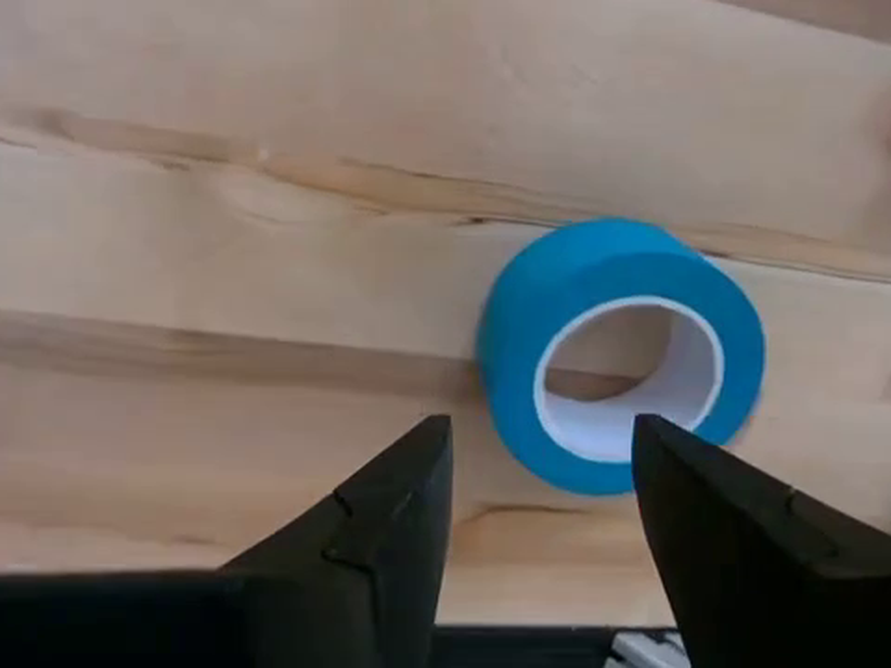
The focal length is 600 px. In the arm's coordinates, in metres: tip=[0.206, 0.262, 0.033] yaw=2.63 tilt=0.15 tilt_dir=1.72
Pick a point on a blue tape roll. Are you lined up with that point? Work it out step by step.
Blue tape roll: pixel (620, 353)
Going straight down, the gripper lands at: (534, 376)
Offset right in the image ≈ 0.027 m
Offset up in the image ≈ -0.010 m, ignoring height (the point only appears above the landing spot because of the viewpoint)
Image right, in the arm's axes = (cos(yaw), sin(yaw)) = (cos(2.63), sin(2.63)) = (-0.872, 0.490)
Image up, in the arm's axes = (-sin(yaw), cos(yaw)) = (-0.490, -0.872)
Move = offset right · image right + offset up · image up = 0.027 · (-0.872, 0.490) + (-0.010) · (-0.490, -0.872) = (-0.019, 0.022) m
Goal = tip + move = (0.206, 0.262) + (-0.019, 0.022) = (0.187, 0.284) m
Distance to move = √((-0.019)² + 0.022²) = 0.029 m
Lined up (within 0.02 m)? 0.029 ≥ 0.02, so no
